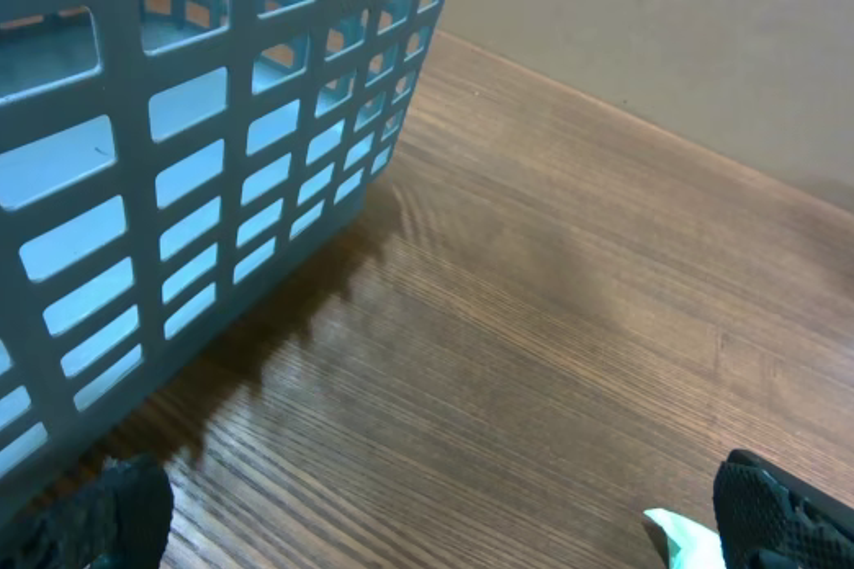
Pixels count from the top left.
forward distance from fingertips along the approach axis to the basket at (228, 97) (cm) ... 9
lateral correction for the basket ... left
